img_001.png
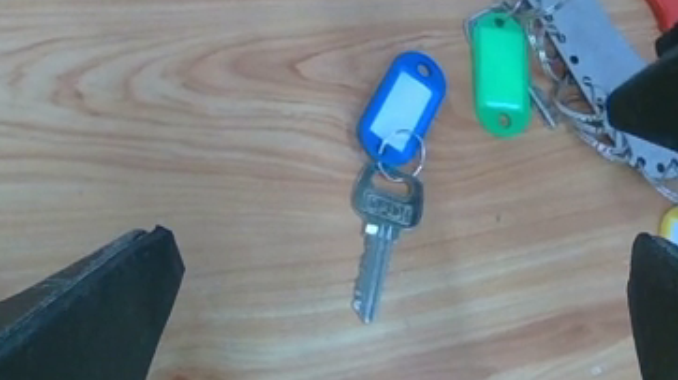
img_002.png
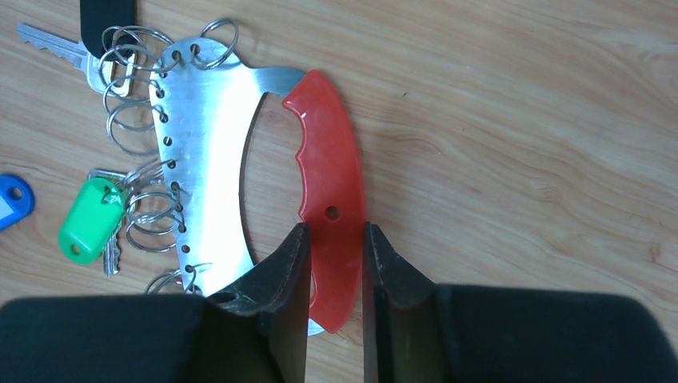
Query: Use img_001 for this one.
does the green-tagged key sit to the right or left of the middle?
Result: right
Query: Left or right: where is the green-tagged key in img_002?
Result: left
